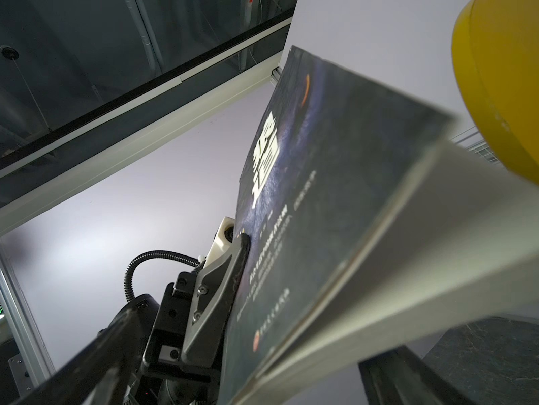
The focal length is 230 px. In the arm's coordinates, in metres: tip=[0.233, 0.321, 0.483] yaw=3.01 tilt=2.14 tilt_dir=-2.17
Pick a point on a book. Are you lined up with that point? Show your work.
Book: at (375, 134)
Going straight down, the gripper lands at: (247, 332)
Offset right in the picture ≈ 0.053 m
Offset up in the picture ≈ -0.059 m (as if seen from straight overhead; perspective puts the point's pixel above the landing spot)
Picture right, in the arm's axes = (cos(yaw), sin(yaw)) = (cos(3.01), sin(3.01)) = (-0.991, 0.131)
Picture up, in the arm's axes = (-sin(yaw), cos(yaw)) = (-0.131, -0.991)
Move = offset right · picture right + offset up · picture up = 0.053 · (-0.991, 0.131) + (-0.059) · (-0.131, -0.991) = (-0.045, 0.065) m
Target = tip + move = (0.233, 0.321) + (-0.045, 0.065) = (0.188, 0.386) m
Distance to move = √((-0.045)² + 0.065²) = 0.079 m
Lined up (within 0.02 m)? 0.079 ≥ 0.02, so no
